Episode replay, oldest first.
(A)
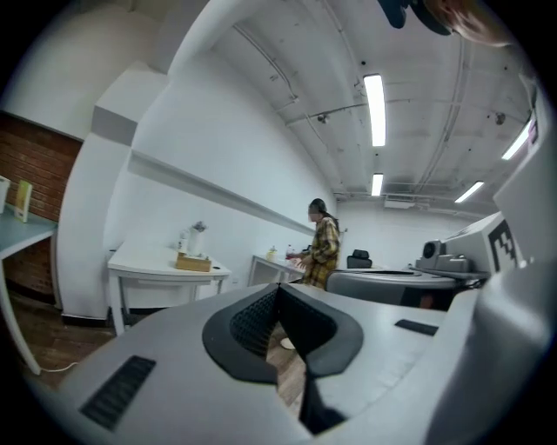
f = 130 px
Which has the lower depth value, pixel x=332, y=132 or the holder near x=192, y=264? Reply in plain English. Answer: Weighing pixel x=332, y=132 against the holder near x=192, y=264 for camera distance, the nearer is the holder near x=192, y=264.
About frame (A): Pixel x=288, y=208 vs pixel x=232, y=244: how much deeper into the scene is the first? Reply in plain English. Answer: Along the optical axis, pixel x=288, y=208 lies beyond pixel x=232, y=244 by 2.3 feet.
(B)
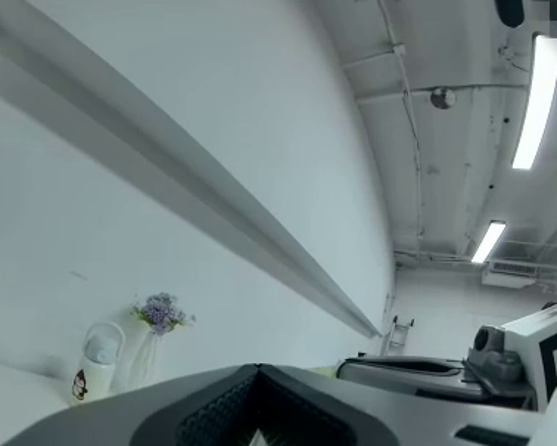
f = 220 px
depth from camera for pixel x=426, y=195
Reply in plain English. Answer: Relative to the camera, pixel x=426, y=195 sits at a depth of 9.7 feet.
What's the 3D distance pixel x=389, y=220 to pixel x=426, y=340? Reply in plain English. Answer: distance from pixel x=389, y=220 to pixel x=426, y=340 is roughly 8.2 feet
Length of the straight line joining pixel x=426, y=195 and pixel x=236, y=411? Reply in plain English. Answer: The actual distance between pixel x=426, y=195 and pixel x=236, y=411 is close to 11.9 feet.
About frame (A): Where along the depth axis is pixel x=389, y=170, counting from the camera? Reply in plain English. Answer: Looking through the camera, pixel x=389, y=170 is about 9.4 feet away.
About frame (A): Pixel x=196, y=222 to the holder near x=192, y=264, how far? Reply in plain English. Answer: The distance from pixel x=196, y=222 to the holder near x=192, y=264 is 1.9 feet.
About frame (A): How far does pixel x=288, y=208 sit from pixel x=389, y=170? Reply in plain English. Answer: The real-world distance between pixel x=389, y=170 and pixel x=288, y=208 is approximately 10.3 feet.
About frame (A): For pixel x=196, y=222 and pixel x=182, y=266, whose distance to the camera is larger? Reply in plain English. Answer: In terms of distance to the camera, between pixel x=196, y=222 and pixel x=182, y=266 the larger belongs to pixel x=196, y=222.
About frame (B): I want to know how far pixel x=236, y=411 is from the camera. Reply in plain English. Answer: Judging by eye, pixel x=236, y=411 is 0.2 feet from the camera.
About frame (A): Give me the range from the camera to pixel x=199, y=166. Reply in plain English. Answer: The distance between the lens and pixel x=199, y=166 is 3.5 feet.
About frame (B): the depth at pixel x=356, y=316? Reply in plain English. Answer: The camera sees pixel x=356, y=316 at a depth of 8.1 feet.
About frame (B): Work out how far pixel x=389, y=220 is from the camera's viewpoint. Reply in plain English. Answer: Judging by eye, pixel x=389, y=220 is 11.5 feet from the camera.
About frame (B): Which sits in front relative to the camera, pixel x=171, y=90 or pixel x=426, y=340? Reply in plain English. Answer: Looking at pixel x=171, y=90 and pixel x=426, y=340, the camera sits closer to pixel x=171, y=90.
